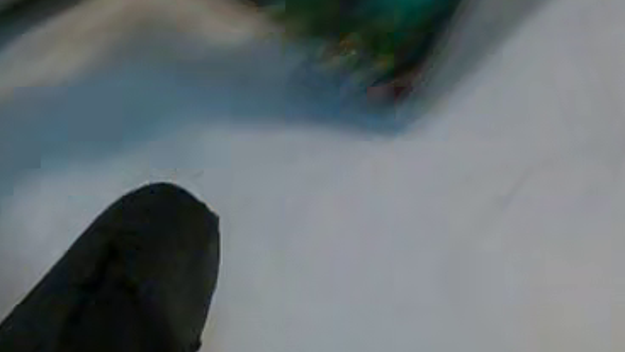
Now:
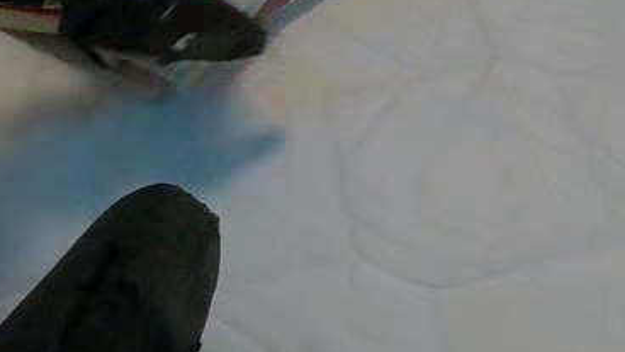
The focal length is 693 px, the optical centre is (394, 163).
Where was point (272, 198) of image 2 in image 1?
[392, 307]
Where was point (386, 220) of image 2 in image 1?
[515, 342]
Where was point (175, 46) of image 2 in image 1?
moved
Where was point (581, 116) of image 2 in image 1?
out of view
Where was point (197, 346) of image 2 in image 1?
on the gripper
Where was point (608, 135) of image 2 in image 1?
out of view
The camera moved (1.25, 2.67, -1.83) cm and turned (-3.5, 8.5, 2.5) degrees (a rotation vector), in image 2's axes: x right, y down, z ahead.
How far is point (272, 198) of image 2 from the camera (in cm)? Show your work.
In image 1: (392, 307)
Lens distortion: small
Without the rotation = (392, 307) rotated by (3.5, -8.5, -2.5) degrees = (294, 267)
Shift in y = 267 − 198 = 69 px
Pixels from centre = 267 − 163 = 104 px
Depth = (focal length × move down − pixels from centre × move ahead) / shift = (693 × 2.67 − 104 × (-1.83)) / 69 = (1850.31 − (-190.32)) / 69 = 2040.63 / 69 = 29.6 cm
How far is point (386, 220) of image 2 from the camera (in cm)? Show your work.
In image 1: (515, 342)
Lens distortion: small
Without the rotation = (515, 342) rotated by (3.5, -8.5, -2.5) degrees = (417, 292)
Shift in y = 292 − 220 = 72 px
Pixels from centre = 292 − 163 = 129 px
Depth = (focal length × move down − pixels from centre × move ahead) / shift = (693 × 2.67 − 129 × (-1.83)) / 72 = (1850.31 − (-236.07)) / 72 = 2086.38 / 72 = 29.0 cm
